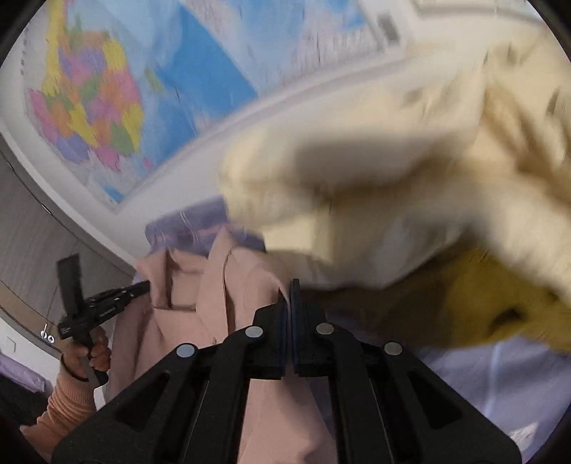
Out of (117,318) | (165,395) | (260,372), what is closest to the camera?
(165,395)

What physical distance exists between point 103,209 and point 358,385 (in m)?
0.962

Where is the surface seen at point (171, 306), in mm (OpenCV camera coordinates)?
(-205, 131, 336)

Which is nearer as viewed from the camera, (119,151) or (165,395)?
(165,395)

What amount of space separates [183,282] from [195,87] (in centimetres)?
31.2

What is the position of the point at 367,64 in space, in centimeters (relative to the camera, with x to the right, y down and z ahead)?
(8.0, -16.9, 16.3)

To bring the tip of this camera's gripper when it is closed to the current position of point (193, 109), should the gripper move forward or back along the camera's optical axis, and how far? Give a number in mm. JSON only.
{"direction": "forward", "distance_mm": 123}

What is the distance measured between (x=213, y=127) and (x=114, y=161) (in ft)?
1.059

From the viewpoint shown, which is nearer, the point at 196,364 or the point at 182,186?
the point at 196,364

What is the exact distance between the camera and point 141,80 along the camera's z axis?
21.0 centimetres

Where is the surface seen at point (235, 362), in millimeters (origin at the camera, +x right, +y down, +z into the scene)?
(-17, 42, 60)

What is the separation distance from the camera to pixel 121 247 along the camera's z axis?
3.321 feet

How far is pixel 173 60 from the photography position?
18.7 cm

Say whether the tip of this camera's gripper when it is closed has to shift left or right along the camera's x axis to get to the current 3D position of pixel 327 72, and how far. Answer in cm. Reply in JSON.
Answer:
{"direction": "right", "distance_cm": 4.1}

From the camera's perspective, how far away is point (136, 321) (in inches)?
12.32

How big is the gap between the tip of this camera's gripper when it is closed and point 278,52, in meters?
0.231

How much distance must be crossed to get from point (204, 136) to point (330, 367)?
1.071 ft

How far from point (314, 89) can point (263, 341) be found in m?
0.239

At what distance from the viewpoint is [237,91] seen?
22.3 cm

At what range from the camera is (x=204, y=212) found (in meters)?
0.427

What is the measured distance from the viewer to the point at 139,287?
33.8 centimetres

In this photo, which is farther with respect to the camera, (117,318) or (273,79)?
(117,318)

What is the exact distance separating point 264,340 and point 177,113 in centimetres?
32.0

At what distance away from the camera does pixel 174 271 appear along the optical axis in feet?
1.227

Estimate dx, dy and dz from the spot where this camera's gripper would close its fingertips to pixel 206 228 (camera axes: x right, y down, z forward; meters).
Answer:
(-0.167, -0.044, 0.305)

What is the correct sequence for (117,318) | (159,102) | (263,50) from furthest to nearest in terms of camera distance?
(117,318)
(159,102)
(263,50)

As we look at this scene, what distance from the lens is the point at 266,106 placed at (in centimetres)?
23.5
